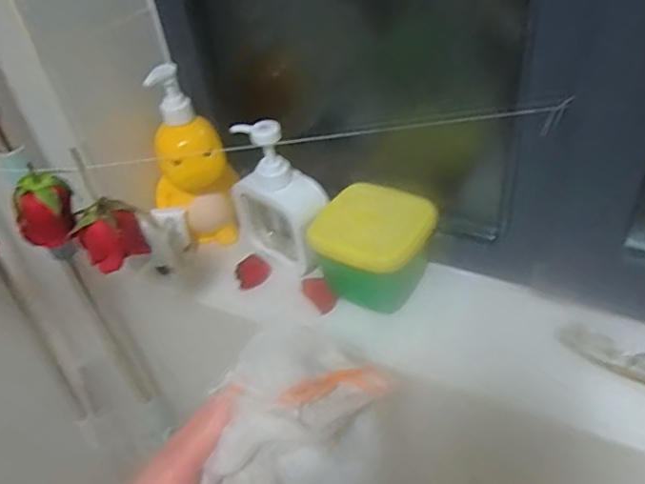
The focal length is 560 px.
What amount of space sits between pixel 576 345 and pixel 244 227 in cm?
38.6

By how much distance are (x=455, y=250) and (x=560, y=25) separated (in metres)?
0.26

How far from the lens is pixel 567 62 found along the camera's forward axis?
16.64 inches

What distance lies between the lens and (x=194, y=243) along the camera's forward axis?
0.69 metres

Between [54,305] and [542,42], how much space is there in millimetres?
765

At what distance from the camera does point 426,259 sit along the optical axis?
61.7 centimetres

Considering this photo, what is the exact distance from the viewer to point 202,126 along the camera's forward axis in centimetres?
61.3

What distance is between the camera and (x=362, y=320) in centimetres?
60.0

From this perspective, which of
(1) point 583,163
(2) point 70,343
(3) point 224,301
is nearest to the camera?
(1) point 583,163

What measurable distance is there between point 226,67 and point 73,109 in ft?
0.58

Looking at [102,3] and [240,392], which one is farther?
[102,3]

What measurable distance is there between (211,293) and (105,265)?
0.20 meters

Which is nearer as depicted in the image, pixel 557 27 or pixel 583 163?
pixel 557 27

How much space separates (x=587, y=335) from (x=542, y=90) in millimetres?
231

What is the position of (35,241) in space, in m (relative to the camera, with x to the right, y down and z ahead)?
(-0.210, 0.000, 0.427)

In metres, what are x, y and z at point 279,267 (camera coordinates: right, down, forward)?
(-0.049, 0.029, 0.647)

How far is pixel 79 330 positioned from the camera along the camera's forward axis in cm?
90.4

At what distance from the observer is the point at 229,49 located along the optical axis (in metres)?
0.66

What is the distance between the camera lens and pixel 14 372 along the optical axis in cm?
91.4

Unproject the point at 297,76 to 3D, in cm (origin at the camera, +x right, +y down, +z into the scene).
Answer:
(-3.3, -22.2, 75.2)

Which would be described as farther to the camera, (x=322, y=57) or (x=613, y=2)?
(x=322, y=57)

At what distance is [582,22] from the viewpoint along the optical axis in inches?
15.83

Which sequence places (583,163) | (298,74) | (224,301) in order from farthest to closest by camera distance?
(298,74) > (224,301) > (583,163)
